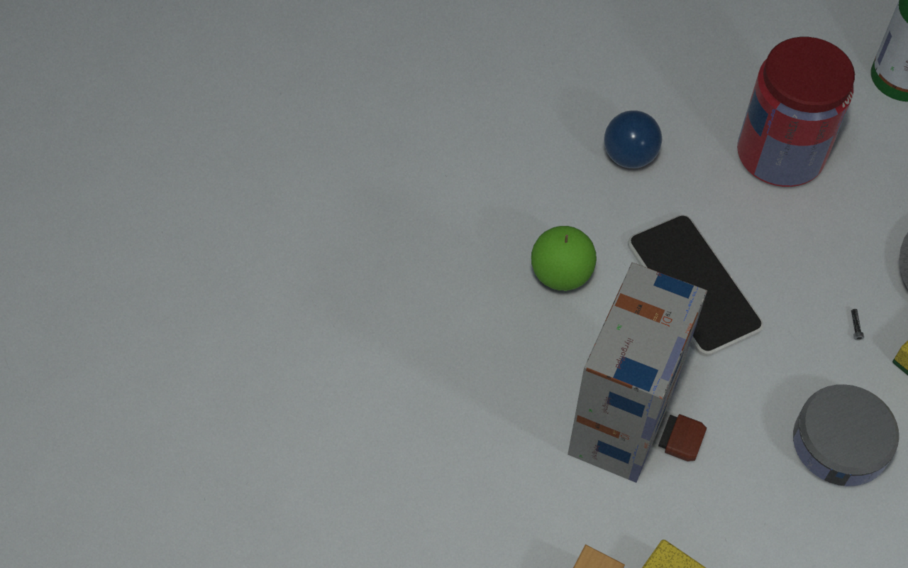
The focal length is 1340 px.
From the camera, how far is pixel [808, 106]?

About 1.21 m from the camera.

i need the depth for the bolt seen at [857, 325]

Depth: 1.23 m.

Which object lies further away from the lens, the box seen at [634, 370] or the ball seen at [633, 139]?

The farther one is the ball.

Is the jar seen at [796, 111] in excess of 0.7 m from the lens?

yes

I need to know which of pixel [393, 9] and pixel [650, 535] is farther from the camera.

The farther one is pixel [393, 9].

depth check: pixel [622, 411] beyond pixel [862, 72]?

no

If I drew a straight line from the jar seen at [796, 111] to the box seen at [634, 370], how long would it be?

Somewhere around 0.35 m.

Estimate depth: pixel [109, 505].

Its depth is about 1.15 m.

